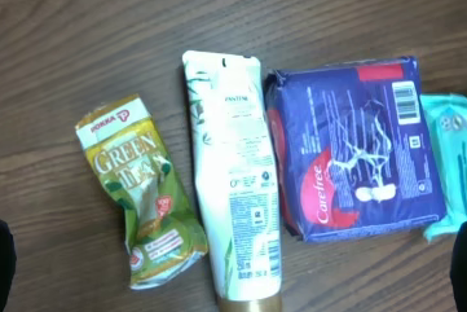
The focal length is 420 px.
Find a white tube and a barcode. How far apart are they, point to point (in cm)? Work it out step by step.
White tube: at (234, 166), depth ~ 31.8 cm
Barcode: at (408, 106), depth ~ 31.9 cm
Gap across the image ~ 14.0 cm
Depth gap = 31.9 - 31.8 = 0.1 cm
Straight-line distance = sqrt(gap across the image**2 + depth gap**2) = sqrt(14.0**2 + 0.1**2) = 14.0 cm
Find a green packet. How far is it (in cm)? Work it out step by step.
Location: (126, 152)
Edge pixels: (112, 104), (173, 276)
Span in pixels = sqrt((173 - 112)**2 + (276 - 104)**2) = 182 px
Actual span ~ 12.9 cm
Depth = focal length * actual span / span in pixels = 420 * 12.9 / 182 = 29.8 cm
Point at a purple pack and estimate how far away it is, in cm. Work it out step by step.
Location: (361, 190)
Edge pixels: (341, 67), (368, 234)
Span in pixels = sqrt((368 - 341)**2 + (234 - 67)**2) = 169 px
Actual span ~ 12.5 cm
Depth = focal length * actual span / span in pixels = 420 * 12.5 / 169 = 31.1 cm
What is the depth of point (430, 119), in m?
0.341
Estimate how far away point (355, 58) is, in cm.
38.2
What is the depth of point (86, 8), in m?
0.358
